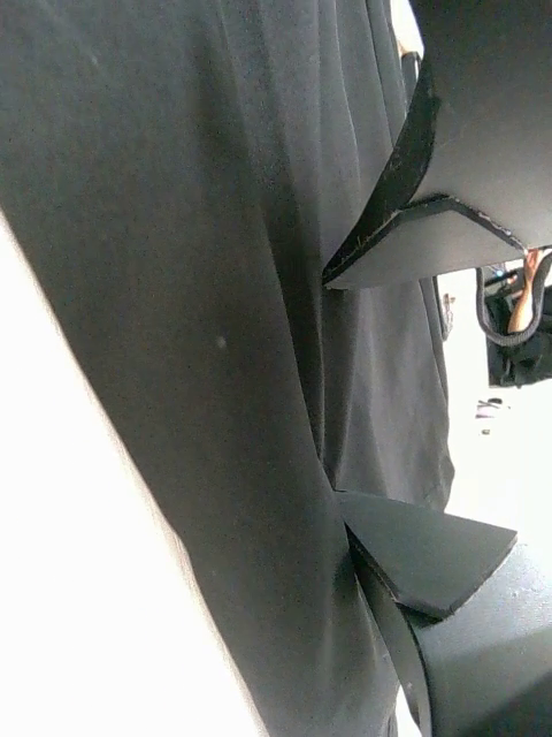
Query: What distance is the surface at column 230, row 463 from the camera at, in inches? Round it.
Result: 4 in
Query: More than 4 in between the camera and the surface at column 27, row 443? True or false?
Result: False
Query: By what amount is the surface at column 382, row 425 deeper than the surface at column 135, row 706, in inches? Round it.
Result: 4 in
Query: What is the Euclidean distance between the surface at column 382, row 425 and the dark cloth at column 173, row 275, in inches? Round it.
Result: 5 in
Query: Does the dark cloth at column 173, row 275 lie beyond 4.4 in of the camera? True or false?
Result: False
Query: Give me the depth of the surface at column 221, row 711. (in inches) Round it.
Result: 4 in
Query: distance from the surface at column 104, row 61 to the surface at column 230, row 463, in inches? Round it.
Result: 3 in
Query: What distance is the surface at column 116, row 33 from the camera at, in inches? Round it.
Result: 3 in
